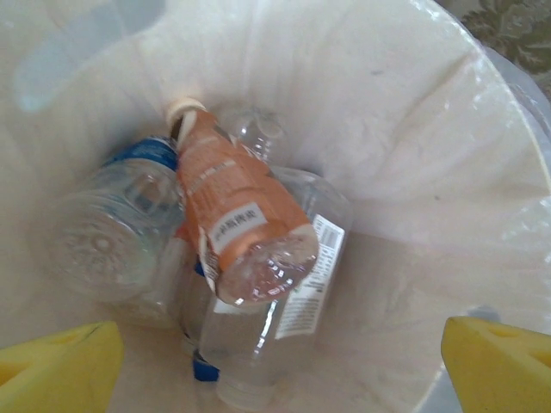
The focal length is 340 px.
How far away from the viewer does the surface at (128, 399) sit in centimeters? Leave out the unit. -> 18.9
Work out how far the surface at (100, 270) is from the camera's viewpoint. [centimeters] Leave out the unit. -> 18.7
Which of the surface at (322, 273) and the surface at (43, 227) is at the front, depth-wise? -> surface at (43, 227)
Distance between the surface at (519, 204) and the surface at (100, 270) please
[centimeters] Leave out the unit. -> 22.8
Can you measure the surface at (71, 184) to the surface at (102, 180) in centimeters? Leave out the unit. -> 2.0
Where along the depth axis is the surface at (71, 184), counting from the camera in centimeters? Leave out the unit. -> 19.2
